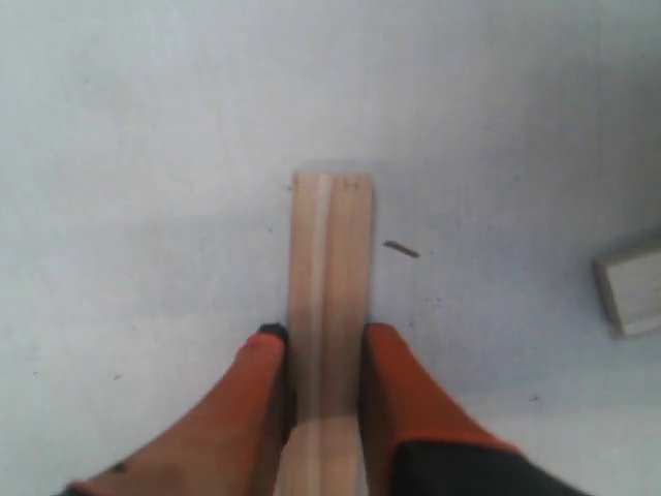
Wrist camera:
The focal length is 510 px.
(1) Quick check: how far is point (411, 84) from point (636, 150) in cm?
Solution: ~5.0 centimetres.
(2) In this picture, how far from the camera is point (186, 102) in cm?
Solution: ~11.3 centimetres.
(3) what depth is point (411, 84) at
(Unit: cm)
Solution: ~11.0 centimetres.
(4) I need the actual distance from point (547, 64) to point (109, 186), not the on-screen one. (Unit: cm)
Solution: ~10.0 centimetres.
(5) What is the depth value of point (109, 186) in cm?
Solution: ~11.8 centimetres.
(6) Tell me the distance from the viewpoint to point (217, 414). (Unit: cm)
Solution: ~7.8 centimetres.
(7) Give me the range from the camera to point (605, 372). (Unit: cm)
Solution: ~12.0 centimetres.
